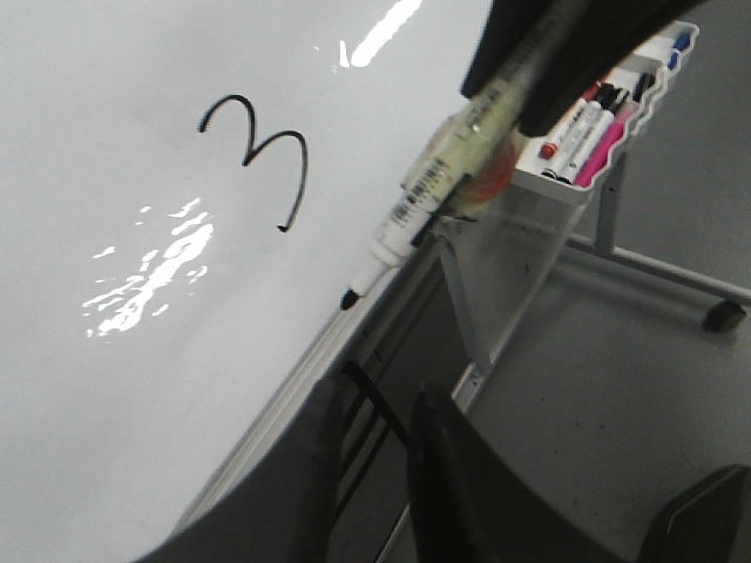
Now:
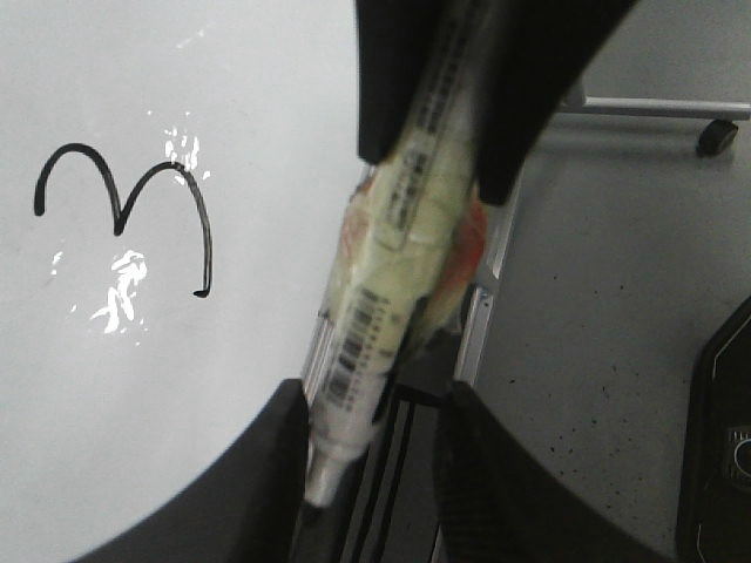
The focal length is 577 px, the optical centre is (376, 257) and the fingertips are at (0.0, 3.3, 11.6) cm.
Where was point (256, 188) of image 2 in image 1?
[346, 172]
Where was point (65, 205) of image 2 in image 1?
[219, 133]
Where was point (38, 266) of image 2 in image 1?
[186, 164]
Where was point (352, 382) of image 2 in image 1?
[410, 211]
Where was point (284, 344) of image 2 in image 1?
[325, 288]
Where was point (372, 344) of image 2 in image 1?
[430, 190]
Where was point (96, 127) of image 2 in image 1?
[258, 91]
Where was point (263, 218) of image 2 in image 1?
[343, 195]
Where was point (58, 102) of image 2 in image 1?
[240, 65]
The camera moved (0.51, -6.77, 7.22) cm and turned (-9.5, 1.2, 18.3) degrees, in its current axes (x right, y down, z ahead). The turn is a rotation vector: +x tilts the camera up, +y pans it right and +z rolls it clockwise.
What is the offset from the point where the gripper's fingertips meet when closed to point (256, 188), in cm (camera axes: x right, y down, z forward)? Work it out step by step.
Match in image 1: (346, 172)
Lens distortion: small
With the camera's turn undone = (346, 172) rotated by (9.5, -1.2, -18.3) degrees = (291, 89)
Parallax in y = 89 - 188 = -99 px
Pixels from centre = 89 - 257 = -168 px
Depth = (focal length · move down - pixels from centre · move ahead) / parallax = (577 · (-6.77) - (-168) · 7.22) / (-99) = (-3906.29 - (-1212.96)) / (-99) = -2693.33 / (-99) = 27.2 cm
Right of the camera = (x - centre x) · depth / focal length = (256 - 376) · 27.2 / 577 = -5.7 cm
Down from the camera = (y - centre y) · depth / focal length = (188 - 257) · 27.2 / 577 = -3.3 cm
From the fingertips = (right, down, depth) - fingertips = (-5.7, -3.3, 27.2) - (0.0, 3.3, 11.6) = (-5.7, -6.6, 15.6) cm
Would closing now pinch that exact spot? no
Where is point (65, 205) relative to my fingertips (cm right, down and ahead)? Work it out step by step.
Match in image 1: (219, 133)
Lens distortion: small
With the camera's turn undone = (219, 133) rotated by (9.5, -1.2, -18.3) degrees = (151, 91)
Parallax in y = 91 - 205 = -114 px
Pixels from centre = 91 - 257 = -166 px
Depth = (focal length · move down - pixels from centre · move ahead) / parallax = (577 · (-6.77) - (-166) · 7.22) / (-114) = (-3906.29 - (-1198.52)) / (-114) = -2707.77 / (-114) = 23.8 cm
Right of the camera = (x - centre x) · depth / focal length = (65 - 376) · 23.8 / 577 = -12.8 cm
Down from the camera = (y - centre y) · depth / focal length = (205 - 257) · 23.8 / 577 = -2.1 cm
From the fingertips = (right, down, depth) - fingertips = (-12.8, -2.1, 23.8) - (0.0, 3.3, 11.6) = (-12.8, -5.4, 12.2) cm
Would closing now pinch that exact spot? no
